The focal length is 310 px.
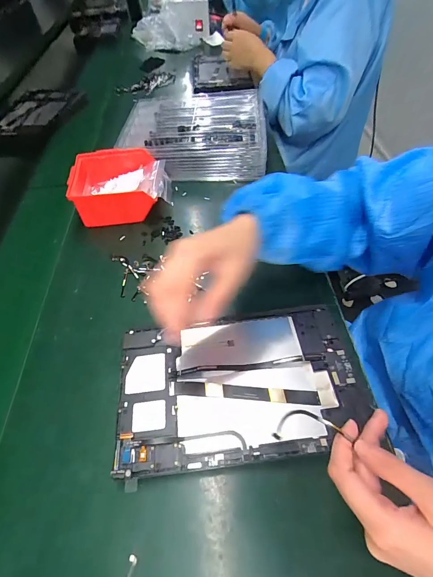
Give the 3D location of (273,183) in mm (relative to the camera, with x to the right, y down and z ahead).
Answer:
(60, -111, 331)

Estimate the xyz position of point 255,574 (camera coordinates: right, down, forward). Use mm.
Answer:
(31, 232, 255)

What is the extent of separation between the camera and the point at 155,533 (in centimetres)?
27.0

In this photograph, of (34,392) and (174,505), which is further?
(34,392)

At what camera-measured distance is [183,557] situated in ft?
0.86

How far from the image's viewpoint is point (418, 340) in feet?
1.05

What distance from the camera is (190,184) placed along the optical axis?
0.58m

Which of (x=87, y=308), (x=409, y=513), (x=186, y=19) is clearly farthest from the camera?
(x=186, y=19)

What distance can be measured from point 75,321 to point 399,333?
1.300ft

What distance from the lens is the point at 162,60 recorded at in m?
0.88

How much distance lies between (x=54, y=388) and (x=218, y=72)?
0.81 meters

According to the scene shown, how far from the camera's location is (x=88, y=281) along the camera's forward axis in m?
0.45

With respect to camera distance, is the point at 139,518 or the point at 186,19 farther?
the point at 186,19

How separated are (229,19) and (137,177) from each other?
1.687 ft

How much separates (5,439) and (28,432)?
2.2 centimetres

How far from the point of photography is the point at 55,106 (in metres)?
0.75

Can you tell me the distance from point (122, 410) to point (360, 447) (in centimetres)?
21.5

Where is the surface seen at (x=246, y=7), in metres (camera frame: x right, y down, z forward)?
(0.095, -0.884, 0.989)

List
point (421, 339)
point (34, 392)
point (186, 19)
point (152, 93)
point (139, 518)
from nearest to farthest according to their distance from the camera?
point (139, 518), point (421, 339), point (34, 392), point (152, 93), point (186, 19)

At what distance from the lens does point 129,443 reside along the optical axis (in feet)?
0.96

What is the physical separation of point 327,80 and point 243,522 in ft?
2.56

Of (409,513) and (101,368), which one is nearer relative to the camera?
(409,513)

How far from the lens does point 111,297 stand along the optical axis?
17.21 inches
